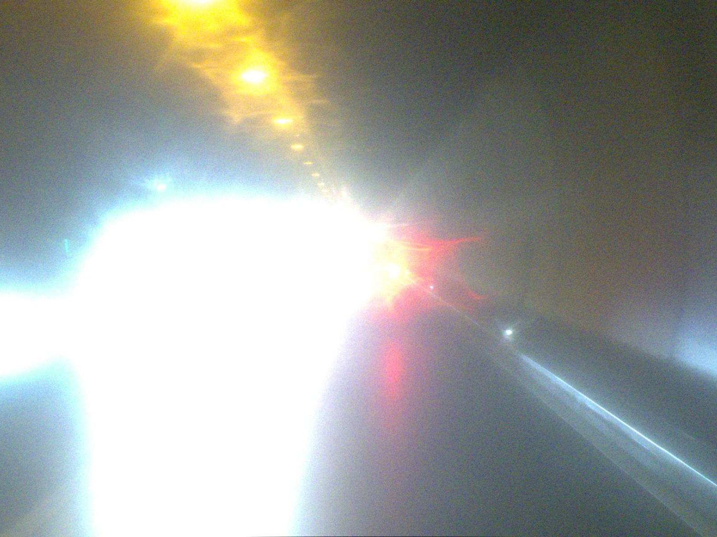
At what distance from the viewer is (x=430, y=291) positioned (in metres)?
26.4

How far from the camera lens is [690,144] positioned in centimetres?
1705

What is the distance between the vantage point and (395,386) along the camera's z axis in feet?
86.0

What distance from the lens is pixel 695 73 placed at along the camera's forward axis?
1676cm

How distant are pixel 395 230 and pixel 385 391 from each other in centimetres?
277

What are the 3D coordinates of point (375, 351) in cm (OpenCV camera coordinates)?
(29, 142, 2643)

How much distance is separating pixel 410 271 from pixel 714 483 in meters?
17.2

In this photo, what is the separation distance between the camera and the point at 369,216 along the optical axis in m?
26.4

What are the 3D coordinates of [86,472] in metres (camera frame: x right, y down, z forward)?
(-1.77, 1.32, 9.99)

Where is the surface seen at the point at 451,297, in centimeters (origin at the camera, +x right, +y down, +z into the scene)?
(160, 50, 2639)

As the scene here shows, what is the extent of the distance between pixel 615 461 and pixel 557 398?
14.2 ft

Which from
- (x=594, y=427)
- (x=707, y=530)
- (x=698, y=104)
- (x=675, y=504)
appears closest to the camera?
(x=707, y=530)

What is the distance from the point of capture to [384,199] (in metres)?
26.5

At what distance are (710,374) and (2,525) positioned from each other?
9.14 meters

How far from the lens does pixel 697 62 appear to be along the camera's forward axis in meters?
16.1

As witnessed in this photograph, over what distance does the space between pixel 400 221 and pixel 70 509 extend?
1794 centimetres

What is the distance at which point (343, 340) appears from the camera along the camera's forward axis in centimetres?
2644

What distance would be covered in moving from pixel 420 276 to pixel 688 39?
1127cm

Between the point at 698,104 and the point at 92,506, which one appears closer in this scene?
the point at 92,506

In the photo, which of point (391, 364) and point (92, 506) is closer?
point (92, 506)

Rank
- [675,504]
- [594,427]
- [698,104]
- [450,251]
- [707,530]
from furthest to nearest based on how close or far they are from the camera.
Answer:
[450,251] > [698,104] > [594,427] > [675,504] > [707,530]

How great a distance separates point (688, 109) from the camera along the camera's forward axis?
15.7 meters

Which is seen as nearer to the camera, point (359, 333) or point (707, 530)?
point (707, 530)
